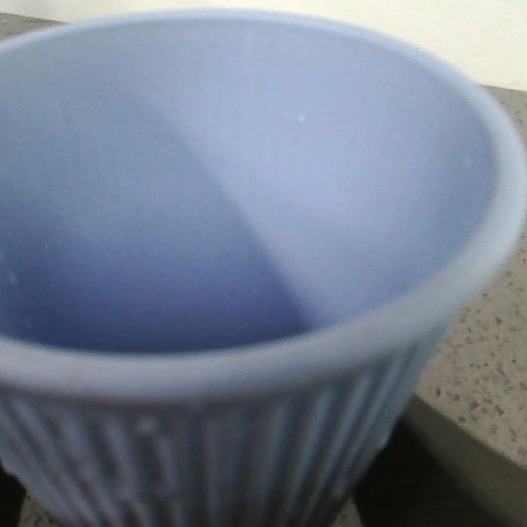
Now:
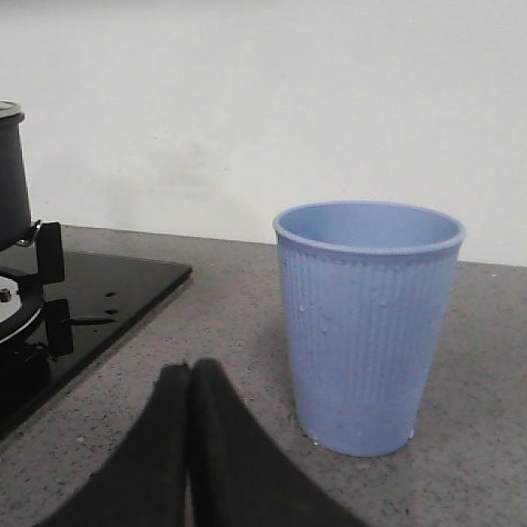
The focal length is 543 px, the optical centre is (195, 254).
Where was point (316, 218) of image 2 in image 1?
[116, 68]
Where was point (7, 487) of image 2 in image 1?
out of view
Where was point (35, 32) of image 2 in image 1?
out of view
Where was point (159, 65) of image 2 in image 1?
out of view
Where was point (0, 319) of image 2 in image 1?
out of view
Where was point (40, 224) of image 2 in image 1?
out of view
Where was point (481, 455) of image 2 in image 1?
out of view
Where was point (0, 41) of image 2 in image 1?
out of view
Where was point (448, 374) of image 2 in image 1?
[442, 373]
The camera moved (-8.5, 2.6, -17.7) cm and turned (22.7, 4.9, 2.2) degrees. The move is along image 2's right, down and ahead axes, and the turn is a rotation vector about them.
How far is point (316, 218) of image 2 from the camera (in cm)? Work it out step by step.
Same point in image 1: (116, 68)
Lens distortion: small
Without the rotation = (116, 68) rotated by (-22.7, -4.9, -2.2) degrees = (70, 293)
Disparity in x = 70 - 316 = -246 px
Pixels from centre = 70 - 195 = -125 px
Depth = (focal length * move right - pixels from centre * move ahead) / disparity = (543 * (-8.5) - (-125) * (-17.7)) / (-246) = (-4615.5 - 2212.5) / (-246) = -6828 / (-246) = 27.8 cm
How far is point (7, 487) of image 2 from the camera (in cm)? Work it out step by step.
Same point in image 1: out of view, so can't triangulate
Depth by eye: about 24.7 cm
